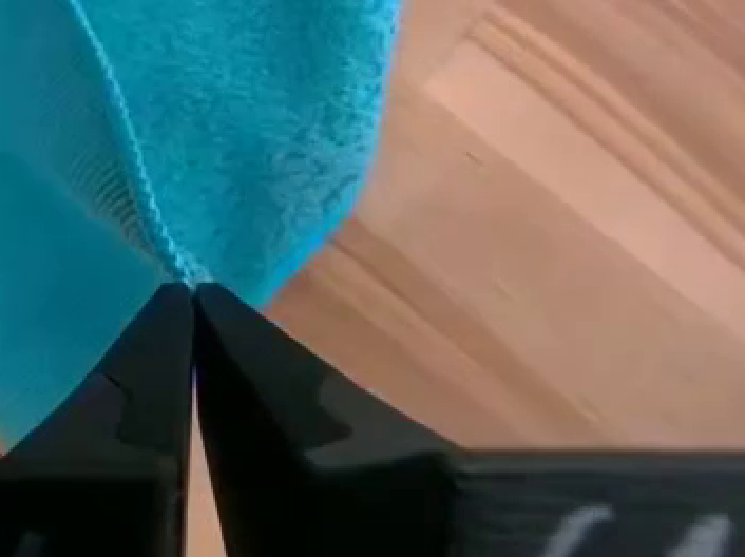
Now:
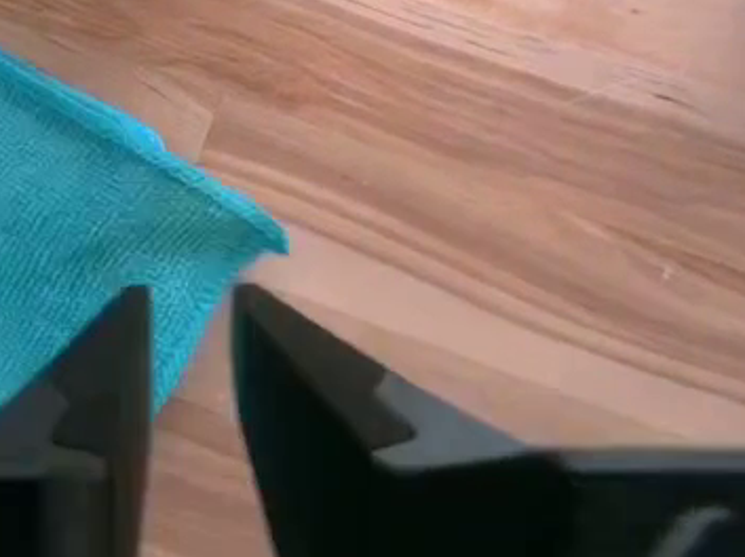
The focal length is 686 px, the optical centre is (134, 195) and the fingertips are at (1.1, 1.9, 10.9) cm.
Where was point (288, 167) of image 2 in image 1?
[577, 50]
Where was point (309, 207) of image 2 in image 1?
[580, 96]
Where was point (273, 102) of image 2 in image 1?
out of view
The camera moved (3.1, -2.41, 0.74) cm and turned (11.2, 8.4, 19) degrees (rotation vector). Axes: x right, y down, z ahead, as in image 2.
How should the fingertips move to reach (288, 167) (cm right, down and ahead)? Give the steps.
Match in image 1: (577, 50)
Lens distortion: small
Without the rotation = (577, 50) rotated by (-11.2, -8.4, -19) degrees = (393, 84)
Parallax in x = 393 − 288 = 105 px
Pixels from centre = 393 − 134 = 259 px
Depth = (focal length × move right − pixels from centre × move ahead) / parallax = (686 × 3.1 − 259 × 0.74) / 105 = (2126.6 − 191.66) / 105 = 1934.94 / 105 = 18.4 cm
Right of the camera = (x − centre x) × depth / focal length = (288 − 134) × 18.4 / 686 = 4.1 cm
Down from the camera = (y − centre y) × depth / focal length = (167 − 195) × 18.4 / 686 = -0.8 cm
Offset = (right, down, depth) − fingertips = (4.1, -0.8, 18.4) − (1.1, 1.9, 10.9) = (3.0, -2.7, 7.5) cm
Would closing now pinch that exact spot? no
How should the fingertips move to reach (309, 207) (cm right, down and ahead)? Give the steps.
Match in image 1: (580, 96)
Lens distortion: small
Without the rotation = (580, 96) rotated by (-11.2, -8.4, -19) degrees = (412, 121)
Parallax in x = 412 − 309 = 103 px
Pixels from centre = 412 − 134 = 278 px
Depth = (focal length × move right − pixels from centre × move ahead) / parallax = (686 × 3.1 − 278 × 0.74) / 103 = (2126.6 − 205.72) / 103 = 1920.88 / 103 = 18.6 cm
Right of the camera = (x − centre x) × depth / focal length = (309 − 134) × 18.6 / 686 = 4.7 cm
Down from the camera = (y − centre y) × depth / focal length = (207 − 195) × 18.6 / 686 = 0.3 cm
Offset = (right, down, depth) − fingertips = (4.7, 0.3, 18.6) − (1.1, 1.9, 10.9) = (3.6, -1.6, 7.7) cm
Would closing now pinch that exact spot? no
